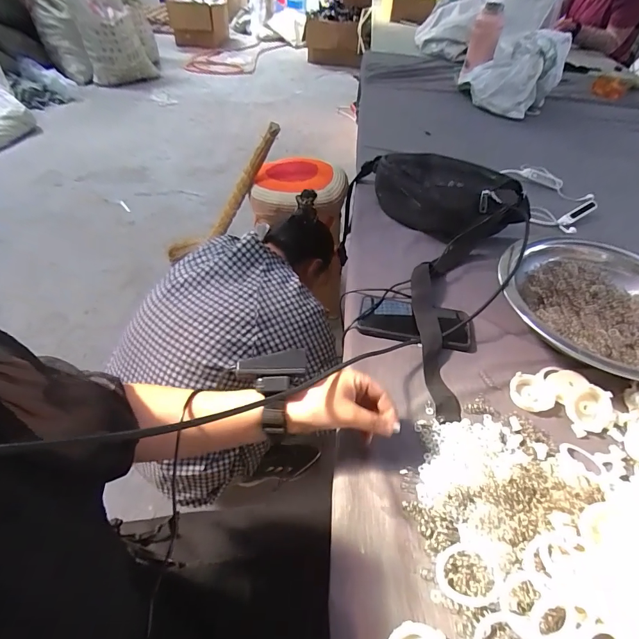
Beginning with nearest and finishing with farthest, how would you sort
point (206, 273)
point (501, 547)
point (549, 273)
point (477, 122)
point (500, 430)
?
point (501, 547)
point (500, 430)
point (549, 273)
point (206, 273)
point (477, 122)

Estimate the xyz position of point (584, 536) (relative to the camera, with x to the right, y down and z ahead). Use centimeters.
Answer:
(24.9, 20.5, 32.1)

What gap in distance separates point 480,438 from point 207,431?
310mm

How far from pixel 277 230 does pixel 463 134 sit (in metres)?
0.874

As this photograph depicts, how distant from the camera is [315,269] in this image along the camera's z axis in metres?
0.947

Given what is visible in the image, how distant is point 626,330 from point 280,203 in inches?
37.80

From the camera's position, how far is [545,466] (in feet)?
1.281

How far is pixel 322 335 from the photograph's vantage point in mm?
785

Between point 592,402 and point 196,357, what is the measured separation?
24.33 inches

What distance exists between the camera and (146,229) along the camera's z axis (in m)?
1.932

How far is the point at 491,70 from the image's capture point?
1.321 m

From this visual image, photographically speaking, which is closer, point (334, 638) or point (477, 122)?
point (334, 638)

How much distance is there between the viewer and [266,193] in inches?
48.49

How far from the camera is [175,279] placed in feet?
2.508

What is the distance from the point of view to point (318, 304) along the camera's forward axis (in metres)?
0.797

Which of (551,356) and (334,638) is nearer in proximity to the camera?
(334,638)

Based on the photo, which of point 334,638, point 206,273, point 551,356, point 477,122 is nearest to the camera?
point 334,638

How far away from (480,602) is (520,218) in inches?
23.81

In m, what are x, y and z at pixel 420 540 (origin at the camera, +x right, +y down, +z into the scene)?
(0.099, 0.219, 0.340)

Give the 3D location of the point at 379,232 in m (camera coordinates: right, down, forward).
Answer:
(0.120, -0.170, 0.772)

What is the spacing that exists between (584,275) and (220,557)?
68.2 cm

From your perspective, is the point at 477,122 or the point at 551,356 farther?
the point at 477,122

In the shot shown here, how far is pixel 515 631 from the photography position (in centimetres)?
27.7
